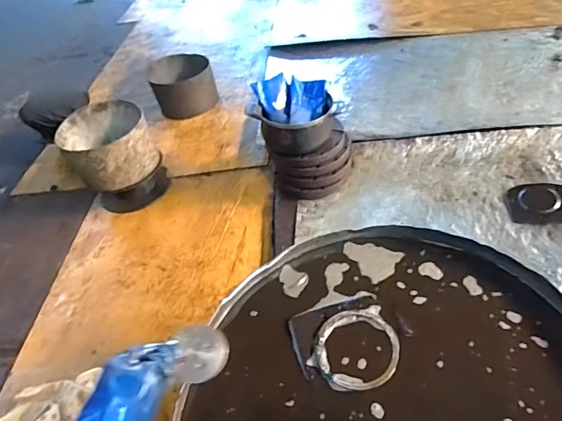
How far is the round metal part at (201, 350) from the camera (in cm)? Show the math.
Endpoints: (201, 324), (201, 383)
Physical size ≈ 7.3 cm
Size in pixels = 383 - 324 = 59 px
Focal length ≈ 440 px
Distance from the camera = focal length × physical size / size in pixels = 440 × 7.3 / 59 = 54.4 cm
